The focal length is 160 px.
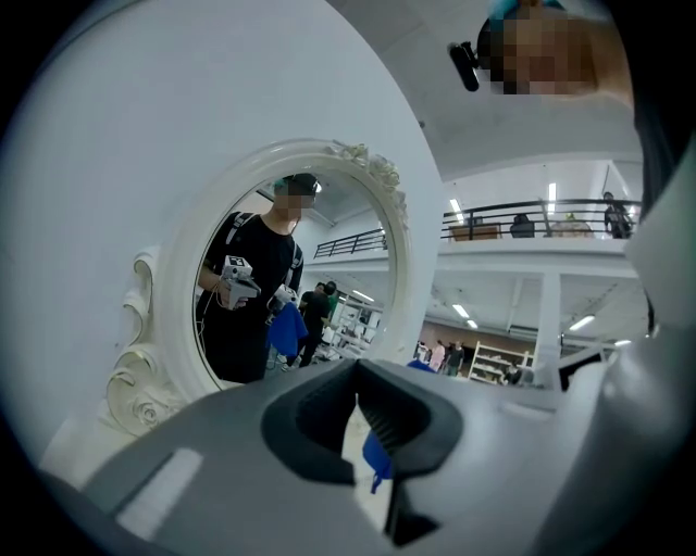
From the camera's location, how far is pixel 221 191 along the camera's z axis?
18.0cm

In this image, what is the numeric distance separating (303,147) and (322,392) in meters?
0.359

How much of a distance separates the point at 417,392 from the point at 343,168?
1.326 feet

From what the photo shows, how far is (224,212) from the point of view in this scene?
198 mm

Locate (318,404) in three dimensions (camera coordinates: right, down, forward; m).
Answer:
(-0.016, 0.062, 0.068)

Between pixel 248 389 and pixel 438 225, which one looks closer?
pixel 248 389

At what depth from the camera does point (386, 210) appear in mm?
435

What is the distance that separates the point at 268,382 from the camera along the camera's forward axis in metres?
0.069

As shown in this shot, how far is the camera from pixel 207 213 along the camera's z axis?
0.172m

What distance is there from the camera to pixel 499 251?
184.0 cm

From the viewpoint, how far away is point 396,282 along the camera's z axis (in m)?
0.486

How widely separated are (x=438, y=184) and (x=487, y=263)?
1960 mm

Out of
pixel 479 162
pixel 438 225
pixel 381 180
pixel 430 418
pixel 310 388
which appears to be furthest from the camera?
pixel 479 162

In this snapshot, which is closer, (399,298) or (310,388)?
(310,388)

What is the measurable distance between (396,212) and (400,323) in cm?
32.1

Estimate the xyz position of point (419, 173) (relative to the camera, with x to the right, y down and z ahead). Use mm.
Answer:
(297, -456, 612)

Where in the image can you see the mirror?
(293, 292)

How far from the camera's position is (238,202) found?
21.8 cm
